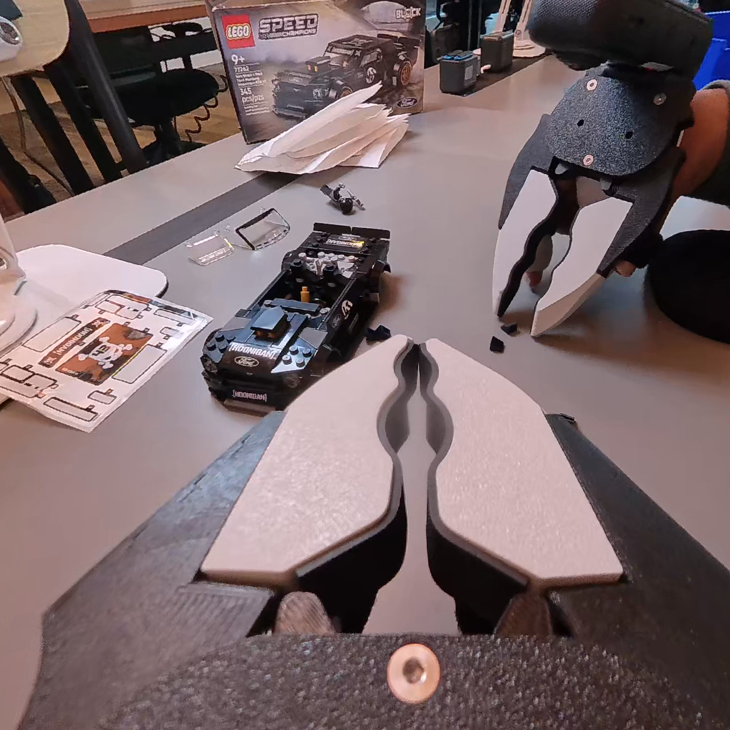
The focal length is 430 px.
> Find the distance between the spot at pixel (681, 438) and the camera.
Estimated at 0.206 metres.
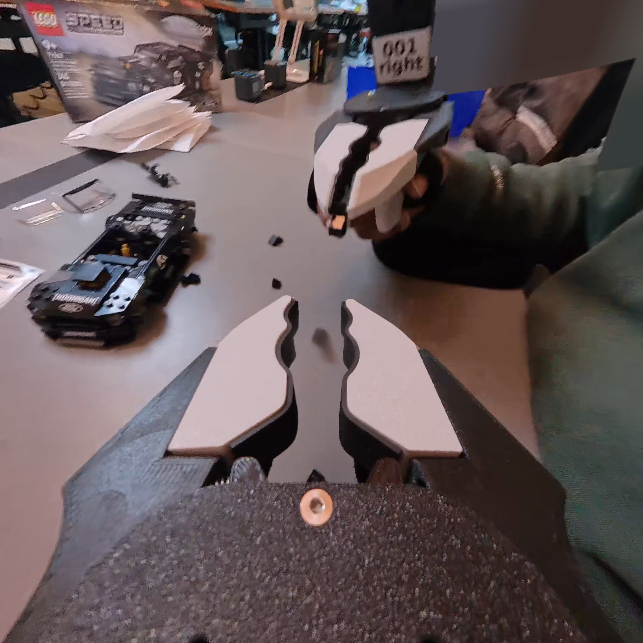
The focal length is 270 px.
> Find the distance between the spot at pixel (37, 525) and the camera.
Estimated at 0.134 metres.
